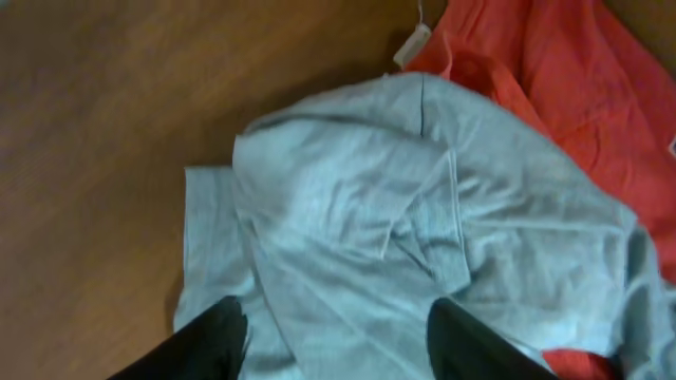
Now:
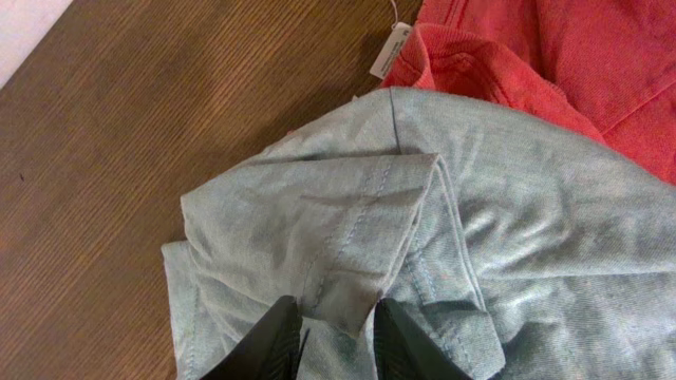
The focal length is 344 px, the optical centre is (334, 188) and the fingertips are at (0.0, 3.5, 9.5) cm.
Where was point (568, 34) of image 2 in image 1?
[542, 67]
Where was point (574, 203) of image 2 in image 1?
[531, 180]
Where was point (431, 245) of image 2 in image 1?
[433, 191]
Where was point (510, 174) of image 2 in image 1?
[493, 154]
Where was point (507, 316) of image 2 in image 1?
[476, 251]
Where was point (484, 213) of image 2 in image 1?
[472, 178]
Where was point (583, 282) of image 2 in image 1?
[528, 232]
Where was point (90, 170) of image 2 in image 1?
[116, 89]
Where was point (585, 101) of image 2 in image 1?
[546, 115]
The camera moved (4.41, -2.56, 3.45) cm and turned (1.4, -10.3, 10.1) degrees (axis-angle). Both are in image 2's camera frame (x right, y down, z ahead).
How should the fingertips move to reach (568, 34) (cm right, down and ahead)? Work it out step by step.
In image 1: (542, 67)
Lens distortion: small
Without the rotation = (542, 67) rotated by (-1.4, 10.3, -10.1) degrees = (606, 16)
Disparity in x = 606 - 568 = 38 px
Pixels from centre = 606 - 334 = 272 px
Depth = (focal length · move right - pixels from centre · move ahead) / disparity = (344 · 4.41 - 272 · 3.45) / 38 = (1517.04 - 938.4) / 38 = 578.64 / 38 = 15.2 cm
Right of the camera ≈ 10.4 cm
Down from the camera ≈ -7.0 cm
Offset = (right, down, depth) - fingertips = (10.4, -7.0, 15.2) - (0.0, 3.5, 9.5) = (10.4, -10.5, 5.7) cm
If I closed now, would that point be between the fingertips? no
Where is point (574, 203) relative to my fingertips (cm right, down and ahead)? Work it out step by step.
In image 1: (531, 180)
Lens distortion: small
Without the rotation = (531, 180) rotated by (-1.4, 10.3, -10.1) degrees = (618, 143)
Disparity in y = 143 - 203 = -60 px
Pixels from centre = 143 - 188 = -45 px
Depth = (focal length · move down - pixels from centre · move ahead) / disparity = (344 · (-2.56) - (-45) · 3.45) / (-60) = (-880.64 - (-155.25)) / (-60) = -725.39 / (-60) = 12.1 cm
Right of the camera = (x - centre x) · depth / focal length = (574 - 334) · 12.1 / 344 = 8.4 cm
Down from the camera = (y - centre y) · depth / focal length = (203 - 188) · 12.1 / 344 = 0.5 cm
Offset = (right, down, depth) - fingertips = (8.4, 0.5, 12.1) - (0.0, 3.5, 9.5) = (8.4, -3.0, 2.6) cm
If I closed now, would that point be between the fingertips? no
